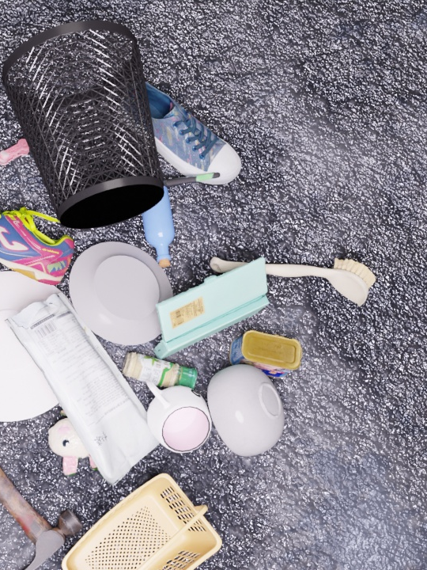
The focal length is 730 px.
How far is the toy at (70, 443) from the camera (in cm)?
103.9
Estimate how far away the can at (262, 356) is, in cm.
111.9
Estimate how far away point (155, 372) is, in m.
1.069
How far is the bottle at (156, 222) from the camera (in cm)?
115.9
